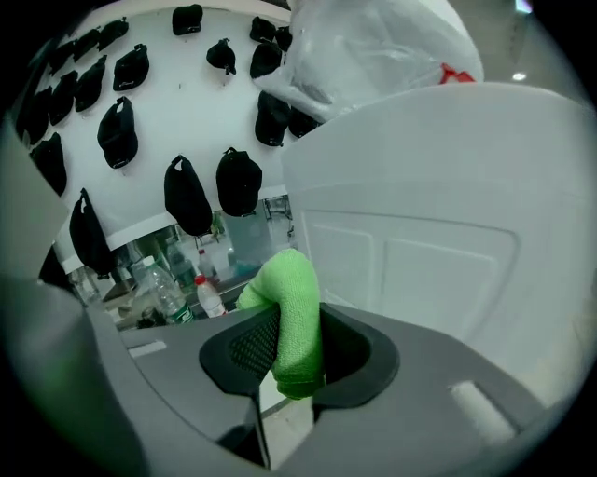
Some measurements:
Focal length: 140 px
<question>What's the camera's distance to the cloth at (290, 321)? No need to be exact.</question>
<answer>9 centimetres.</answer>
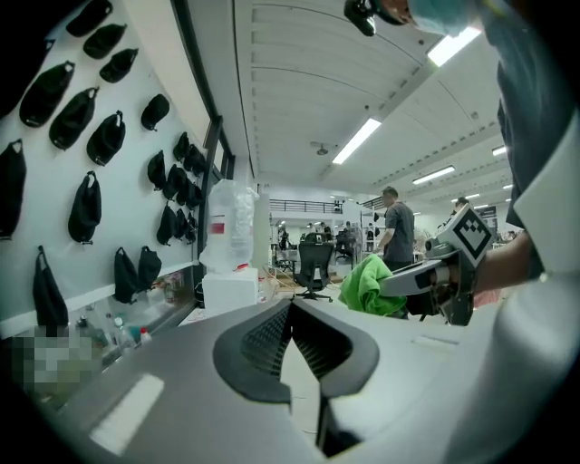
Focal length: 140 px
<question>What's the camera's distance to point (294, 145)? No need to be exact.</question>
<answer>248 centimetres.</answer>
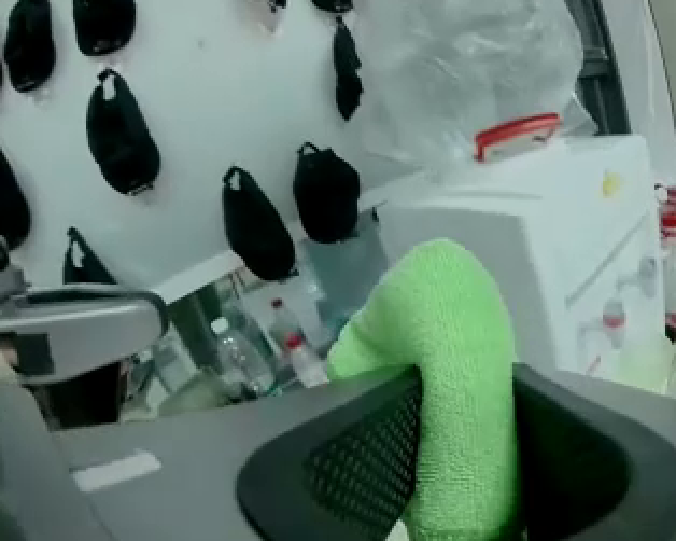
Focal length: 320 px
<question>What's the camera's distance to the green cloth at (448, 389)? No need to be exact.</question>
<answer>9 centimetres.</answer>
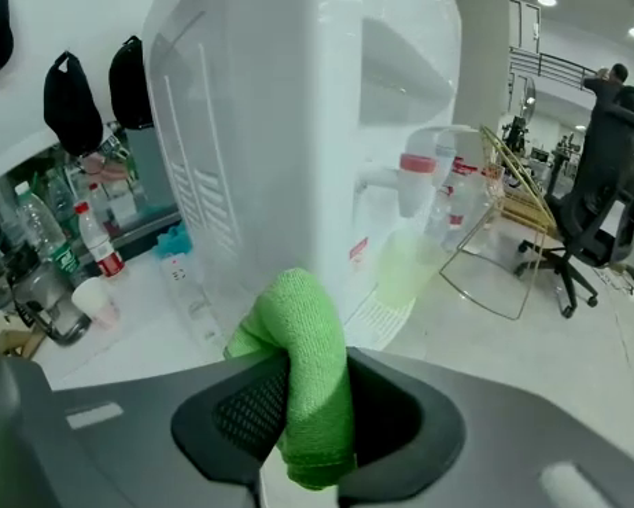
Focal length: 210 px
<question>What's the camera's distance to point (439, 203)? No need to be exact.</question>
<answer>69 centimetres.</answer>
